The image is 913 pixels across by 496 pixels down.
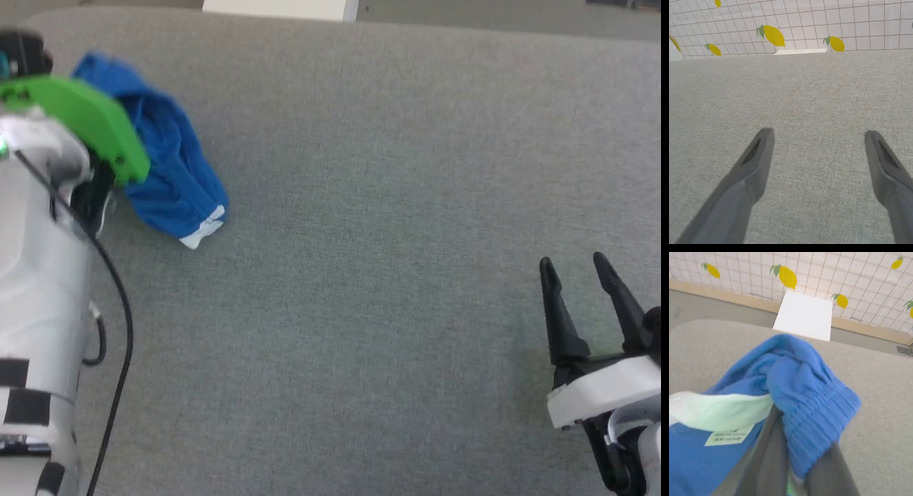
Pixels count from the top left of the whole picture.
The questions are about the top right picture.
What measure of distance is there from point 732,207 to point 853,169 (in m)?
0.11

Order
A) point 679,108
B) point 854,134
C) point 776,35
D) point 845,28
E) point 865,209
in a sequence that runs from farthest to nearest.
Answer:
point 776,35 → point 845,28 → point 679,108 → point 854,134 → point 865,209

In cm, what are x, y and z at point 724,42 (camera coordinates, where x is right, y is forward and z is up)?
(-29.8, 105.1, 35.8)

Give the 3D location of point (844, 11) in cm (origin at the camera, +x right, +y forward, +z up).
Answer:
(17.9, 74.4, 36.8)

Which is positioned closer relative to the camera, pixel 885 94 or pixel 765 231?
pixel 765 231

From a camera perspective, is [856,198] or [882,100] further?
[882,100]

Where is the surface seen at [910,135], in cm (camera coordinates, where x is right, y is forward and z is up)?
(9.2, 17.0, -1.1)

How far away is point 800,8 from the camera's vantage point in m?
0.80

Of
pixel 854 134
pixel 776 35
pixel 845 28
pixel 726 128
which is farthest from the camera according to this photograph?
pixel 776 35

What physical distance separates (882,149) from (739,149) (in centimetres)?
14.3

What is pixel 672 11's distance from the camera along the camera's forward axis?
3.424 feet

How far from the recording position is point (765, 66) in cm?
34.5

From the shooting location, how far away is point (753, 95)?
0.27 metres

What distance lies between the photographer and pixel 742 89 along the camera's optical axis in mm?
293

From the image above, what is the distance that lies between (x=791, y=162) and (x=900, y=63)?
0.18m

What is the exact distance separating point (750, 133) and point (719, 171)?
4.4 centimetres

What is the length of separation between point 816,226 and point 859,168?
48 millimetres

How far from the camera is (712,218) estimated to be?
65 mm

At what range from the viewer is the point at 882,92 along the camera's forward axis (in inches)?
8.68

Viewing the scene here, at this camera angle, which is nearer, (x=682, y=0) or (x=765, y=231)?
(x=765, y=231)

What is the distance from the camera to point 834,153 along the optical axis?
0.18 metres

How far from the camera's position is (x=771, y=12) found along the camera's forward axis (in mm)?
854

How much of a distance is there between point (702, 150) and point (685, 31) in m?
1.07
